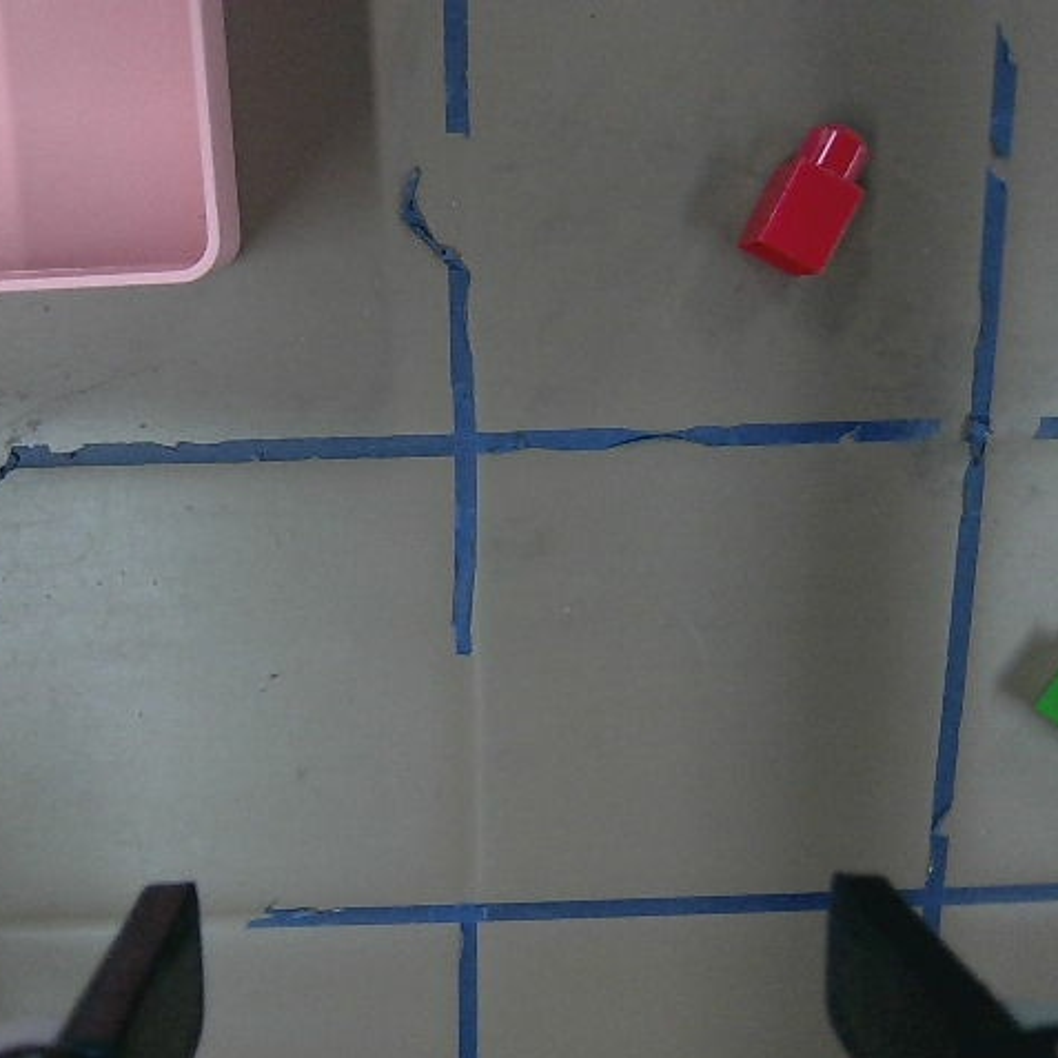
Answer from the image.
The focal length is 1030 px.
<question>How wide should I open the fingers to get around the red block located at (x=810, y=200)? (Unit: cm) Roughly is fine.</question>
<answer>Around 4 centimetres, I'd say.</answer>
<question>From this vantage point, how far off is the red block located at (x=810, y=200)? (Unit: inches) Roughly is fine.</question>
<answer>Its depth is about 17 inches.</answer>
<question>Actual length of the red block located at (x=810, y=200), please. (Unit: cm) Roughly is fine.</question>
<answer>Somewhere around 6 centimetres.</answer>
